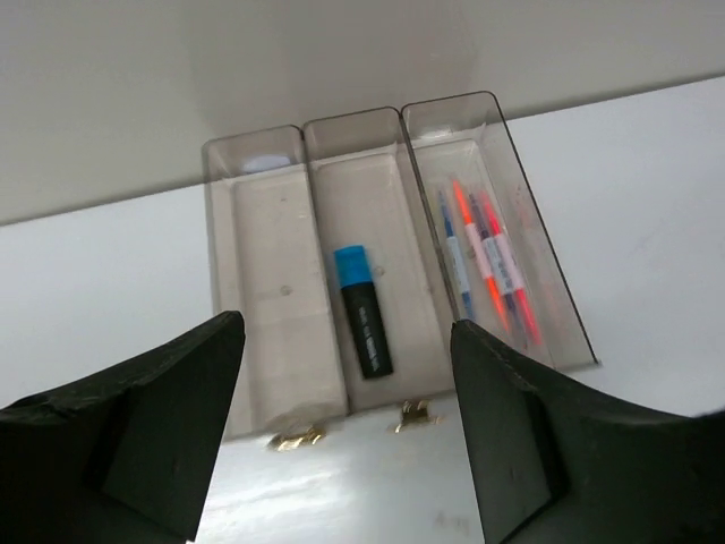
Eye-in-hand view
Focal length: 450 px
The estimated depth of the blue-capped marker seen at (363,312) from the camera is 334 mm.
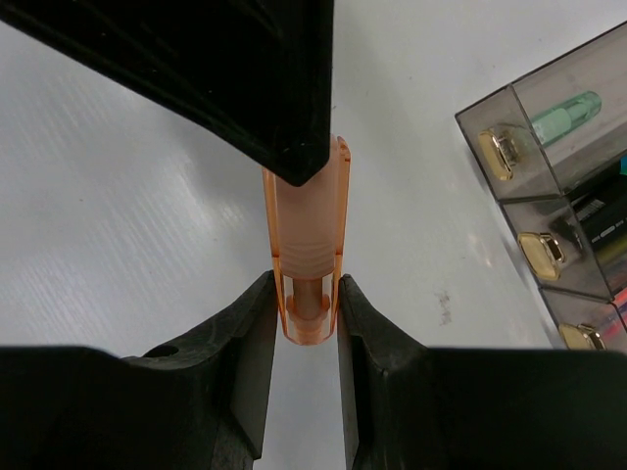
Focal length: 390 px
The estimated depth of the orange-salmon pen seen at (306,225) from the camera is 122 mm.
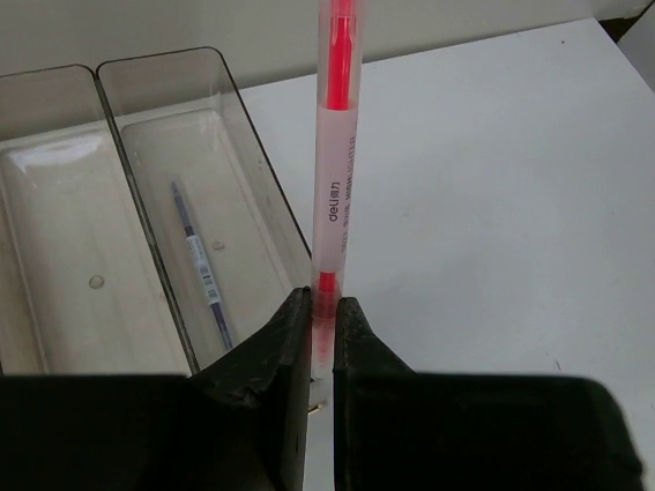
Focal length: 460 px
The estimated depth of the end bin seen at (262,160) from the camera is 283 mm.
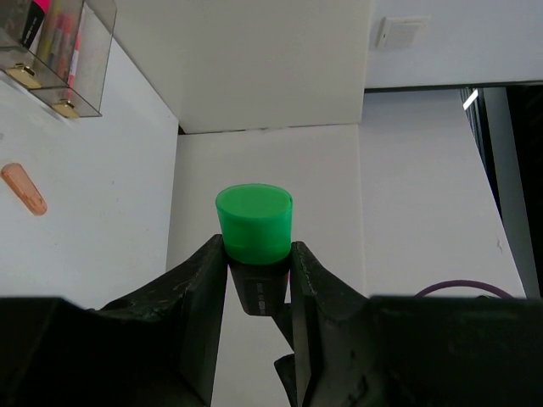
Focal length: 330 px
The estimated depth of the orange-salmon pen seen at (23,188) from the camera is 452 mm.
